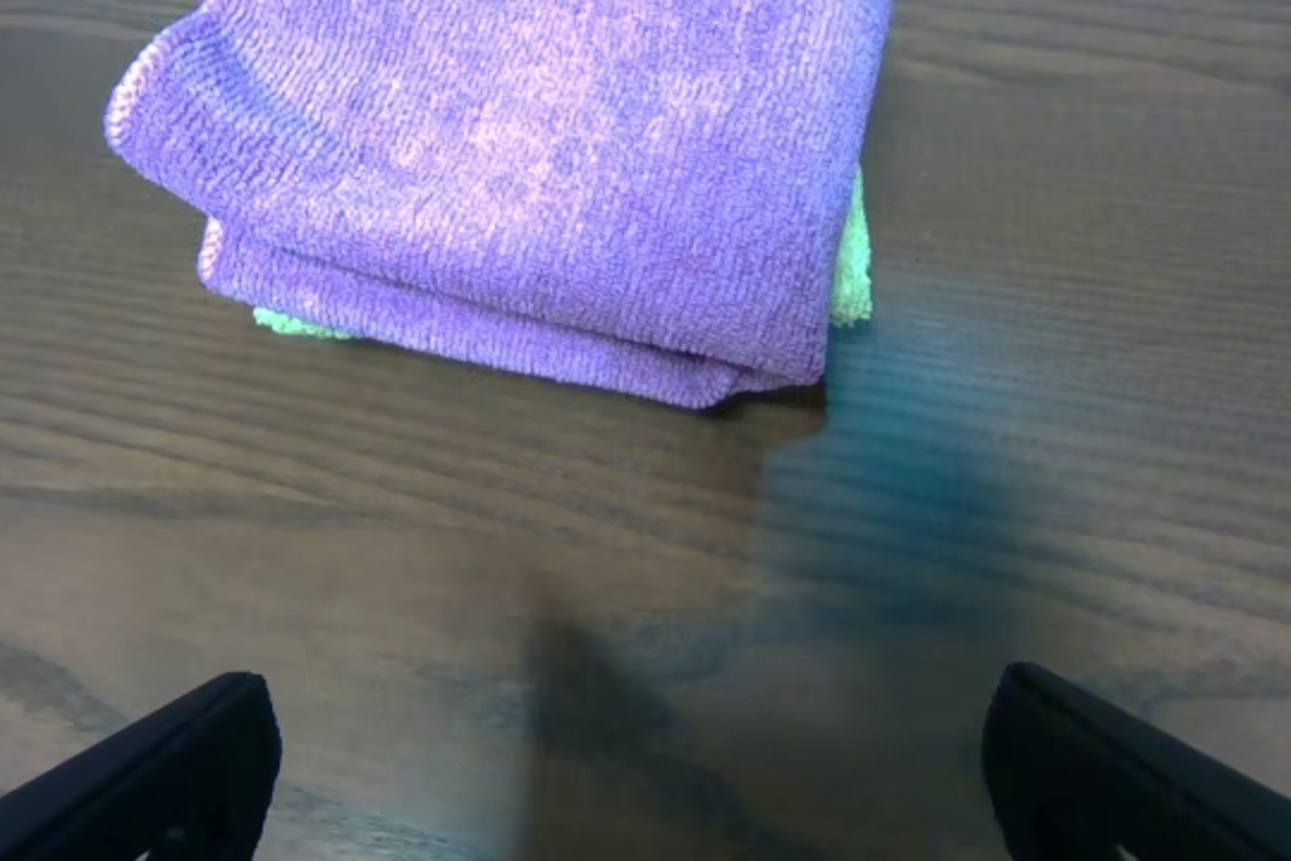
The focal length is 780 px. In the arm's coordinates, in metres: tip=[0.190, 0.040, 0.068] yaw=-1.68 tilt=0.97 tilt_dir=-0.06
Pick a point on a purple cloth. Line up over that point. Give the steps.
Purple cloth: pixel (522, 187)
Spot straight below the gripper: (633, 775)
Gap right in the image ≈ -0.018 m
Gap up in the image ≈ 0.098 m
Image right, in the arm's axes = (cos(yaw), sin(yaw)) = (cos(-1.68), sin(-1.68)) = (-0.109, -0.994)
Image up, in the arm's axes = (-sin(yaw), cos(yaw)) = (0.994, -0.109)
Move = gap right × image right + gap up × image up = -0.018 × (-0.109, -0.994) + 0.098 × (0.994, -0.109) = (0.099, 0.007) m
Goal = tip + move = (0.190, 0.040) + (0.099, 0.007) = (0.289, 0.047) m
Distance to move = √(0.099² + 0.007²) = 0.099 m
Lined up before moving (within 0.02 m)? 0.099 ≥ 0.02, so no
